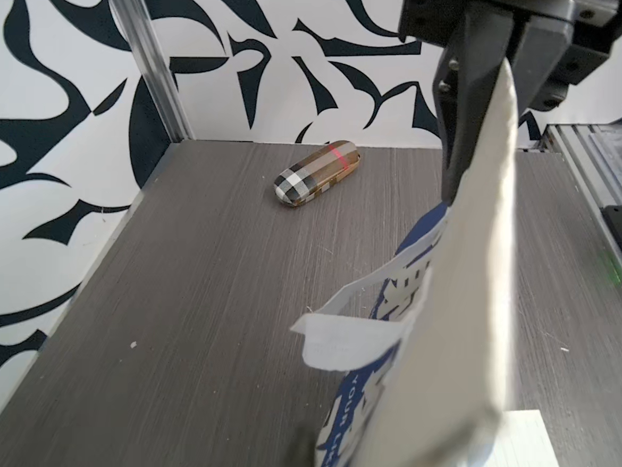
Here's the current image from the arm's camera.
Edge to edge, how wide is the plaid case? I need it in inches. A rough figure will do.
2 in
